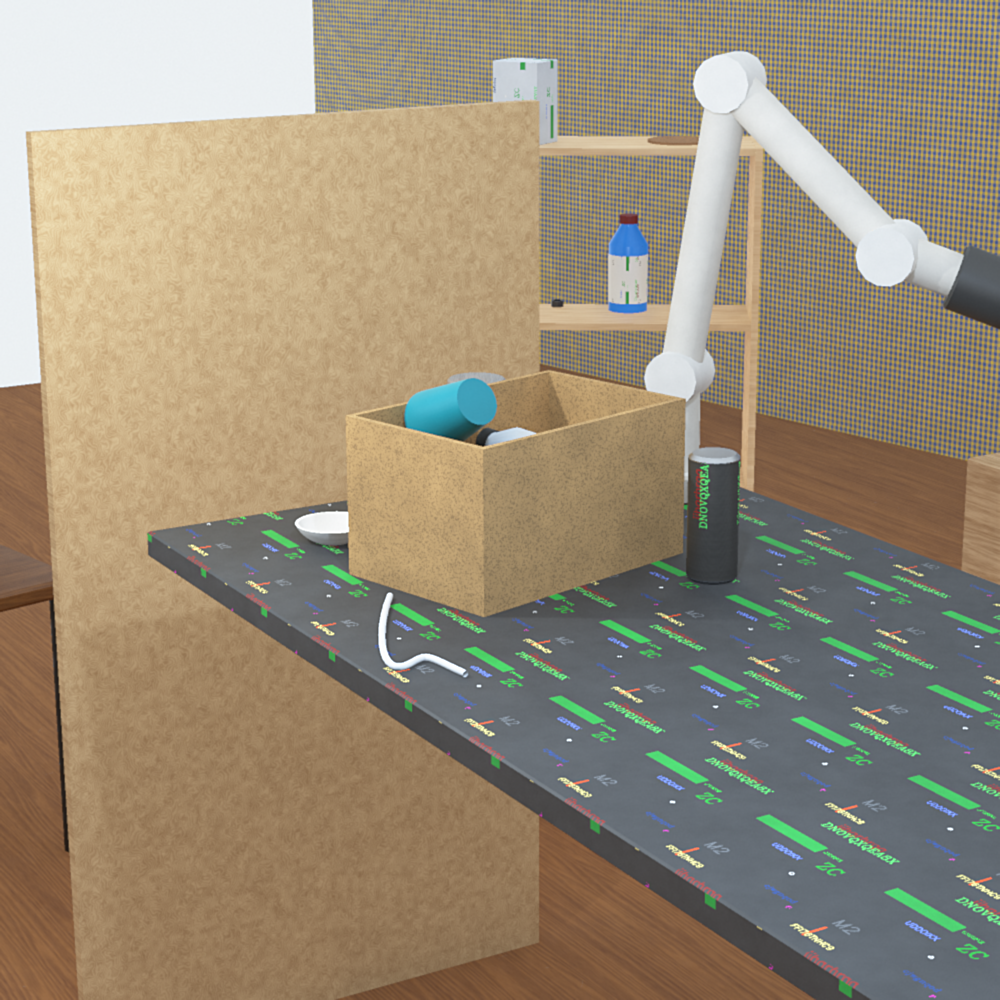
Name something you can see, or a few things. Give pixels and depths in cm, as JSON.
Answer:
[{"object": "can", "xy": [713, 515], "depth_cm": 225.5}]

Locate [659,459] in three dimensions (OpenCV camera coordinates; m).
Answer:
(0.167, -0.042, 2.329)

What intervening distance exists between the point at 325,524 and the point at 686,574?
0.423m

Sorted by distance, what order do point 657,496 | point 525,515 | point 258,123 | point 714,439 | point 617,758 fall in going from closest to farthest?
point 617,758 < point 525,515 < point 657,496 < point 258,123 < point 714,439

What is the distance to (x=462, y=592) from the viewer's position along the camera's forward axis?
2.199 m

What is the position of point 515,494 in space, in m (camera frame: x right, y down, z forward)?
(0.015, -0.005, 2.182)

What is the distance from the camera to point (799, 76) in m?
6.108

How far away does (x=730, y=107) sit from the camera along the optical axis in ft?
7.952

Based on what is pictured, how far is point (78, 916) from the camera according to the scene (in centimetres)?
286.2

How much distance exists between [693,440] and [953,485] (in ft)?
10.683

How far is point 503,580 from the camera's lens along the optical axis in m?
2.193

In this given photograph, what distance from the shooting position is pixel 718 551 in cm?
226.5

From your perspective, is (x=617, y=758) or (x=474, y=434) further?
(x=474, y=434)

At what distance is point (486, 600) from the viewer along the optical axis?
2181 mm

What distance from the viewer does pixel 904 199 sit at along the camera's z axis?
5.918 meters

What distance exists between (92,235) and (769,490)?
126.83 inches

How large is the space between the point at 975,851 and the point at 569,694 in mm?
443
